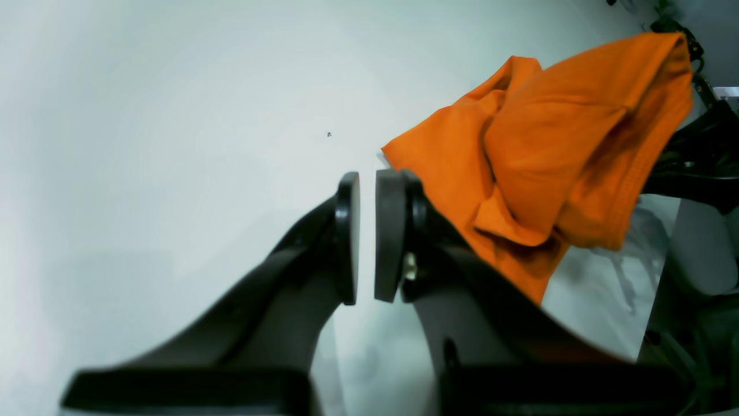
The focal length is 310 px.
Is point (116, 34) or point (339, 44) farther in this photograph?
point (339, 44)

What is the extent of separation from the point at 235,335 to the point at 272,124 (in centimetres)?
17.7

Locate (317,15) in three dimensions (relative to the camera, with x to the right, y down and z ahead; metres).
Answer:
(-0.048, -0.162, 0.260)

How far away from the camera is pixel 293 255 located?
0.260 ft

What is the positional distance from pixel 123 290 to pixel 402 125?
209 mm

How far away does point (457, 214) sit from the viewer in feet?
0.76

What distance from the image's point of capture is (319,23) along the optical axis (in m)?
0.26

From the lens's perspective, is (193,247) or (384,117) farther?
(384,117)

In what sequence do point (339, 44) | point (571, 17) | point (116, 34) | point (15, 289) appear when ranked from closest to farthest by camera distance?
point (15, 289), point (116, 34), point (339, 44), point (571, 17)

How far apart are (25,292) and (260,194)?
10.9 centimetres

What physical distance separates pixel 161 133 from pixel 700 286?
3.906 ft

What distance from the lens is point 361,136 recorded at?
0.769ft

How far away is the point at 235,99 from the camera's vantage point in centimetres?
20.2

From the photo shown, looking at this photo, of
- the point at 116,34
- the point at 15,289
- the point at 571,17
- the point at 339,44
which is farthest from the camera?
the point at 571,17

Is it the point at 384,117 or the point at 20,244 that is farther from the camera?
the point at 384,117

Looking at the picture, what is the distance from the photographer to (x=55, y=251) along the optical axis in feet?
0.46

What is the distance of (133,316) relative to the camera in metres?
0.14

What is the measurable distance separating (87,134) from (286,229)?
111 millimetres

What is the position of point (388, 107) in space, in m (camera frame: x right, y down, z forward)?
(0.011, -0.085, 0.257)

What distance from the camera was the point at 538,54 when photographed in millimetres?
424

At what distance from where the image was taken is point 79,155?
15.6cm

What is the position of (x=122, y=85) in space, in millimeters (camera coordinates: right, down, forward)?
(-143, -71, 176)

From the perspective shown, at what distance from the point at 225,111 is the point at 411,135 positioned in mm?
129
